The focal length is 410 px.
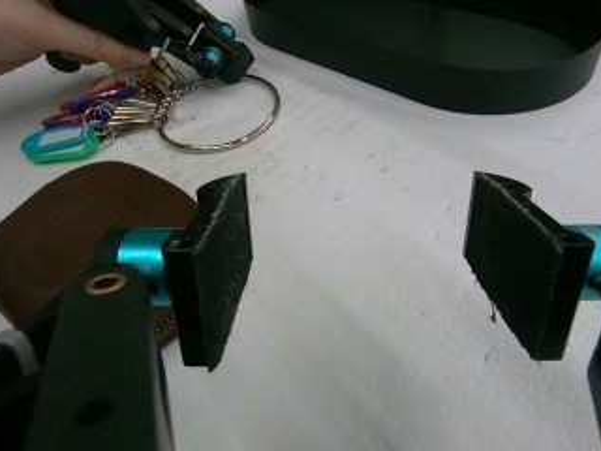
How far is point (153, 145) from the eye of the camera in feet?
0.882

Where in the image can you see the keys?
(107, 108)

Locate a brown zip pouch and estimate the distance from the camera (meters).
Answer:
[70, 226], 0.186 meters

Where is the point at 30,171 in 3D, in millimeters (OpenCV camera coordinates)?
(-172, -34, 270)

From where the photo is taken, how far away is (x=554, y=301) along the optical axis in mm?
73

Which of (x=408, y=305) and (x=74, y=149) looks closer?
(x=408, y=305)

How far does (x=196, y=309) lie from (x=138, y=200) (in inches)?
5.09

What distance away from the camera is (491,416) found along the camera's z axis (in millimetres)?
134

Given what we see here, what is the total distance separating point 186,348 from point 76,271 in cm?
11.1

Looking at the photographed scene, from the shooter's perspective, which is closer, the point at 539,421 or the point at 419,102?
the point at 539,421

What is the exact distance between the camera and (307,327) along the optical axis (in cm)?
16.7

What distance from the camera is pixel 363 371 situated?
151mm

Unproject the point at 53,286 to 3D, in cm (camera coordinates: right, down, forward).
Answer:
(-9.7, 2.4, 16.6)

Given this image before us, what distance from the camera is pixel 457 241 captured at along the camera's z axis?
0.600 feet

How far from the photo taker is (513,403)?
135 millimetres

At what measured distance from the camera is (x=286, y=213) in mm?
212

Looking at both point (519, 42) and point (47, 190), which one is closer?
point (47, 190)

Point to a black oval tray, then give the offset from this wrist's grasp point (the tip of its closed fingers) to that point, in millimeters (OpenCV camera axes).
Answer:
(455, 79), offset (75, -93, 121)

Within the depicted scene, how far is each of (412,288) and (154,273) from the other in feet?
0.384

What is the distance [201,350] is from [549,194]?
18.4 centimetres

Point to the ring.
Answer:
[211,147]
